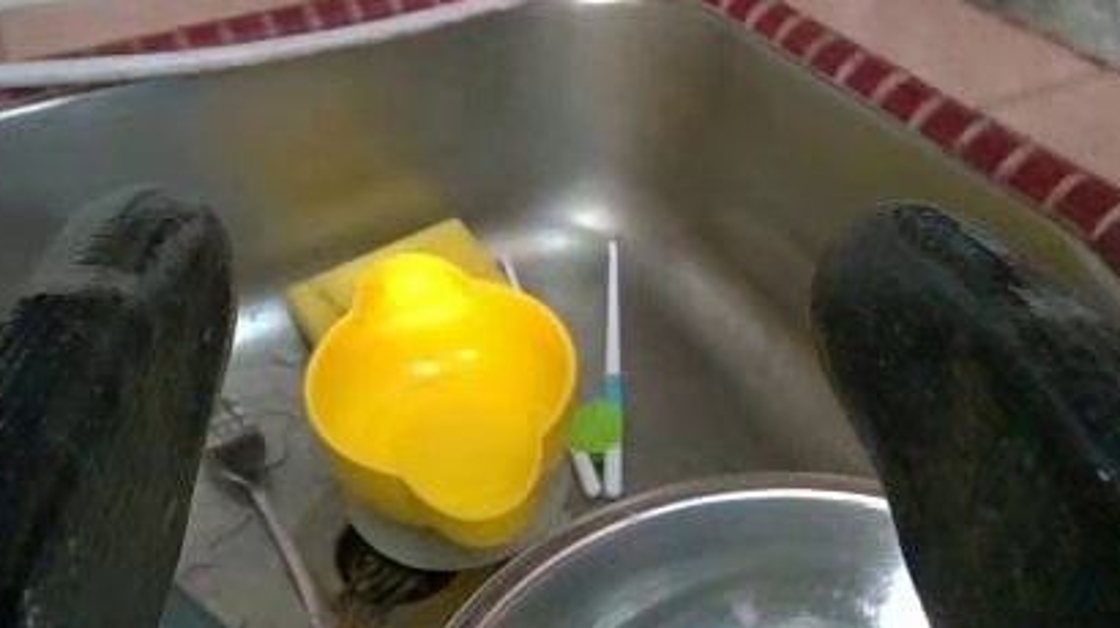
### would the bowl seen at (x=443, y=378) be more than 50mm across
Yes.

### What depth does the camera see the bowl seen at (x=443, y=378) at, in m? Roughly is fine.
That's 0.46m.

